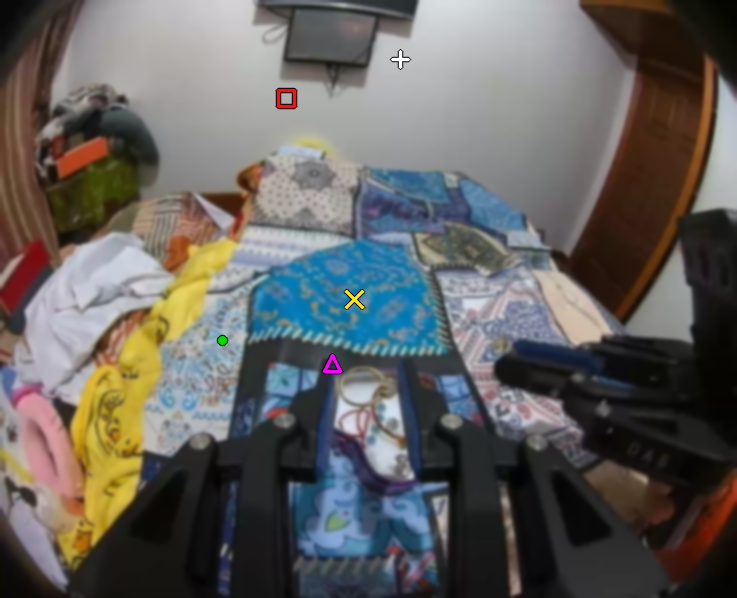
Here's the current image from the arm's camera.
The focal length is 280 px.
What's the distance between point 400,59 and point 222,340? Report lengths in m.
roughly 1.460 metres
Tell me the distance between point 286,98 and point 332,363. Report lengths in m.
Roughly 1.446 metres.
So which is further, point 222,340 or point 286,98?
Point 286,98 is further away.
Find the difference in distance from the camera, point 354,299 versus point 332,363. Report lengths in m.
0.214 metres.
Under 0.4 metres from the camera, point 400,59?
No
